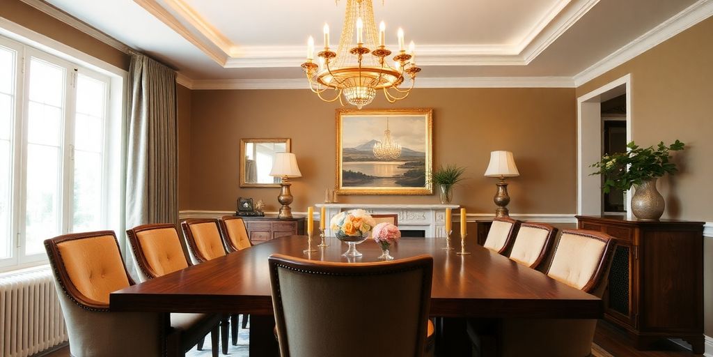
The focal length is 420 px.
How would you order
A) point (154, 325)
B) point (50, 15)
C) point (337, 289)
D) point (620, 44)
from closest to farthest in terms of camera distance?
1. point (337, 289)
2. point (154, 325)
3. point (50, 15)
4. point (620, 44)

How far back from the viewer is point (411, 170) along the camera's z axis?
511cm

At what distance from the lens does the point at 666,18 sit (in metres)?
3.35

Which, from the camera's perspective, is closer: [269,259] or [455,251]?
[269,259]

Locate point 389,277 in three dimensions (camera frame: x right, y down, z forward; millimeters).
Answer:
(86, 259, 1094)

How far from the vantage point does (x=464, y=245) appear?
104 inches

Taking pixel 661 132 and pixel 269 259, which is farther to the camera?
pixel 661 132

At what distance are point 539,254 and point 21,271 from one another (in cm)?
344

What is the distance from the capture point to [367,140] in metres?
5.16

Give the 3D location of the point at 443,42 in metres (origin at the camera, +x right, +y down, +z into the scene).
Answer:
(0.92, -1.43, 4.43)

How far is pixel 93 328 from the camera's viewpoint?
1690mm

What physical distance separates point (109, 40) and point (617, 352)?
4.90 m

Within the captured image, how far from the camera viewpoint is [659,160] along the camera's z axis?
131 inches

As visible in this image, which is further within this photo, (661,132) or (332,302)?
(661,132)

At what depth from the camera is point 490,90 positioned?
5.11 metres

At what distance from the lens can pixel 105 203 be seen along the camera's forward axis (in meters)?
3.95

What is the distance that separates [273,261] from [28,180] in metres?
2.92

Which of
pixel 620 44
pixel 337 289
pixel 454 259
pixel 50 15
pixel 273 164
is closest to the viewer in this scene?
pixel 337 289

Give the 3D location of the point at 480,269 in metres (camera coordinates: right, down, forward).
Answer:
(0.59, 0.43, 2.00)

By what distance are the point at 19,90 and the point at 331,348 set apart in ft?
10.4

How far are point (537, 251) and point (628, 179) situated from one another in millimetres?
1502

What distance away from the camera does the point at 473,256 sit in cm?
243

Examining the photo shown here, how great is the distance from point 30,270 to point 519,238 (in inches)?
133
